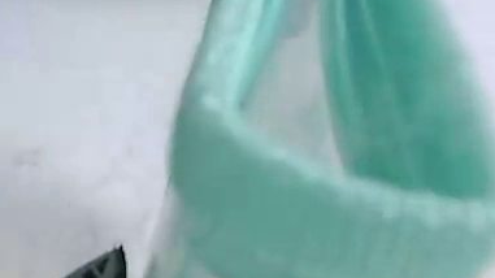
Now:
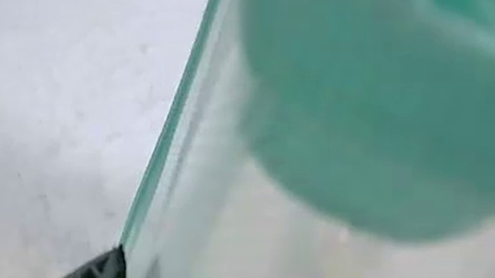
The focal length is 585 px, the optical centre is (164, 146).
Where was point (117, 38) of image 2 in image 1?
[165, 77]
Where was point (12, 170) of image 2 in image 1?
[61, 197]
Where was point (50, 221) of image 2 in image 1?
[94, 247]
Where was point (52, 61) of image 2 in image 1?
[103, 96]
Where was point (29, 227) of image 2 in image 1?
[75, 252]
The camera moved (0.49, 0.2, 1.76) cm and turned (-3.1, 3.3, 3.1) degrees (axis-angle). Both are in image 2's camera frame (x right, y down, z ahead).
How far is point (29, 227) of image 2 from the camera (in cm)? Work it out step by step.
Match in image 1: (75, 252)
Lens distortion: small
Without the rotation = (75, 252) rotated by (3.1, -3.3, -3.1) degrees = (46, 226)
Shift in x = 46 − 29 = 17 px
Pixels from centre = 46 − 164 = -118 px
Depth = (focal length × move right − pixels from centre × move ahead) ÷ shift = (585 × 0.49 − (-118) × 1.76) ÷ 17 = (286.65 − (-207.68)) ÷ 17 = 494.33 ÷ 17 = 29.1 cm
